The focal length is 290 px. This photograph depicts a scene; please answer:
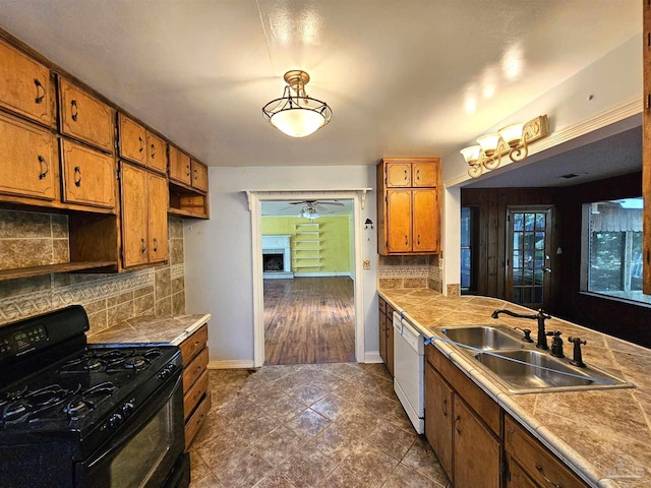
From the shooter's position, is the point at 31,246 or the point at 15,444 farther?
the point at 31,246

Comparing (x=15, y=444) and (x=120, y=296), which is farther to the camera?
(x=120, y=296)

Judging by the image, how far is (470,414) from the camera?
4.77 feet

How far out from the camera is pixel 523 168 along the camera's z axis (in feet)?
10.8

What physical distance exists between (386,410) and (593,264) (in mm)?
4323

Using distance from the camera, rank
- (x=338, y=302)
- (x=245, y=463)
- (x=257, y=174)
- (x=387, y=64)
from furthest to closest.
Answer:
(x=338, y=302) > (x=257, y=174) > (x=245, y=463) > (x=387, y=64)

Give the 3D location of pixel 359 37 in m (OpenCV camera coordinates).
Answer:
(0.14, -0.87, 1.21)

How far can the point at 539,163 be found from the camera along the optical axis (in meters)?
3.15

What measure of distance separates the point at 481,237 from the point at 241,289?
3.74 metres

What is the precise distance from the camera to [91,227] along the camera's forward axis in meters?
1.88

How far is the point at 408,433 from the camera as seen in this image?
223cm

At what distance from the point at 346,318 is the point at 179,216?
11.8 feet

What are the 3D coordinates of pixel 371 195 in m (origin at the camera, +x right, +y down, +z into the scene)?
(0.56, -0.59, 3.48)

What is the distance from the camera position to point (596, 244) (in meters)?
4.45

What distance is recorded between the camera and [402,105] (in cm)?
185

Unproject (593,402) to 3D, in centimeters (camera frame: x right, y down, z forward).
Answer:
(105, 62, 112)

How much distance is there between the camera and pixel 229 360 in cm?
346

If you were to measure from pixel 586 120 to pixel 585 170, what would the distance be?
9.41 feet

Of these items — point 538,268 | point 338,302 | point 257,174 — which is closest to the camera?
point 257,174

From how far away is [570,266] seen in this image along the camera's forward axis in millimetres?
4637

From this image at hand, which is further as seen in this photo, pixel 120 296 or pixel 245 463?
pixel 120 296

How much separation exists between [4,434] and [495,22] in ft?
7.92

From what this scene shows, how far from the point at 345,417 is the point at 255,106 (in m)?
2.52
